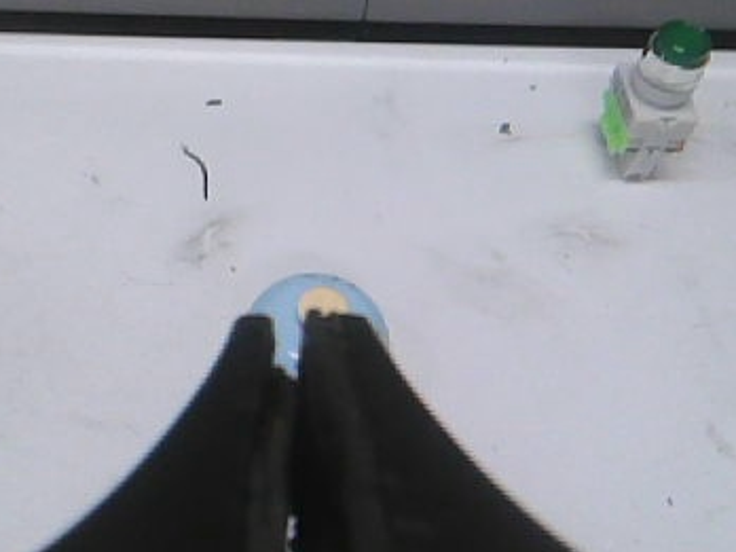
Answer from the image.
**Question:** Tell me the distance from the viewpoint to pixel (534, 460). [millimeters] Reply in plain English.
**Answer:** Around 419 millimeters.

**Question:** For pixel (113, 383) and pixel (732, 43), which is farther from the camera? Reply in plain English.
**Answer:** Pixel (732, 43), I'd say.

**Question:** What's the front-to-back distance from pixel (189, 451) to pixel (49, 504), relative to the camera? [millimeters] Reply in plain English.
**Answer:** By about 291 millimeters.

**Question:** distance camera pixel (660, 174)
[millimeters] Reply in plain English.
**Answer:** Pixel (660, 174) sits about 512 millimeters away.

**Question:** dist pixel (49, 504) to pixel (534, 460)? [millimeters] Reply in plain English.
**Answer:** Roughly 183 millimeters in a straight line.

**Question:** Estimate depth: pixel (157, 163). [millimeters] Reply in plain English.
**Answer:** That's 474 millimeters.

